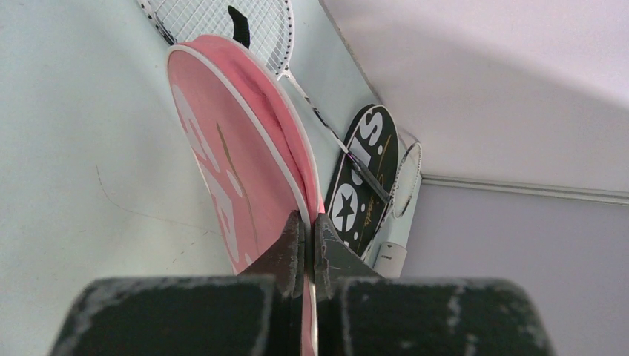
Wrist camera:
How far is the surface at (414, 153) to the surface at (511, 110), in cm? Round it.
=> 28 cm
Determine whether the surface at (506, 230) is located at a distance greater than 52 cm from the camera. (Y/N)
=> Y
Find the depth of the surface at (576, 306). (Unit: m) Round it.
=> 0.79 m
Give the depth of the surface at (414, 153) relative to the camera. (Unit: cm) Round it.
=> 89 cm
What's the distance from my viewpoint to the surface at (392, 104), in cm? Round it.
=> 77 cm
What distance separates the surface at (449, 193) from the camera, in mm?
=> 1065 mm
